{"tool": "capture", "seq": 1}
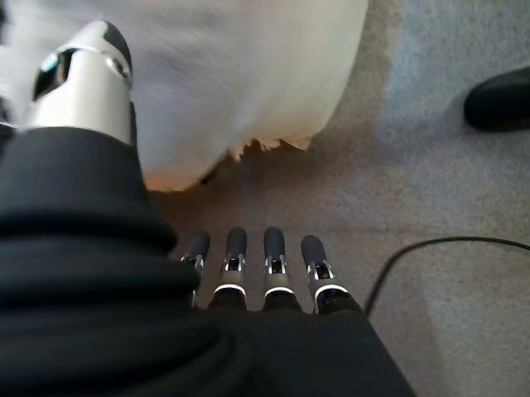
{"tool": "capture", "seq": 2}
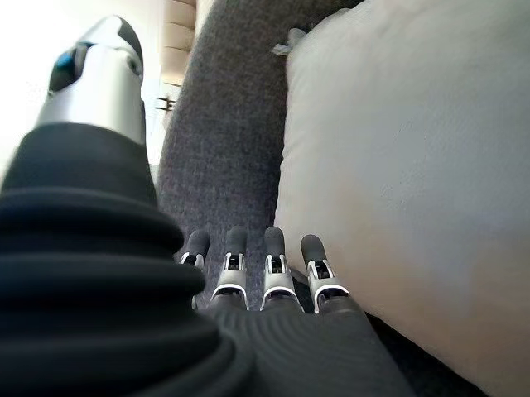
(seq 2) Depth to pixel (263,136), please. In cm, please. About 35.9 cm.
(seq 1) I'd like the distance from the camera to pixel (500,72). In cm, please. About 23.8 cm.
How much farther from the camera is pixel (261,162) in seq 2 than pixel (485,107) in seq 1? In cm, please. 11.5 cm.
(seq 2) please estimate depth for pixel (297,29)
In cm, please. About 28.6 cm.
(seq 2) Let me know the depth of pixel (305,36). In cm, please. About 28.0 cm.
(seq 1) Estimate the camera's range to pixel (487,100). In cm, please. About 24.6 cm.
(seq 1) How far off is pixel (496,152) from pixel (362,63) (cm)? About 17.7 cm.
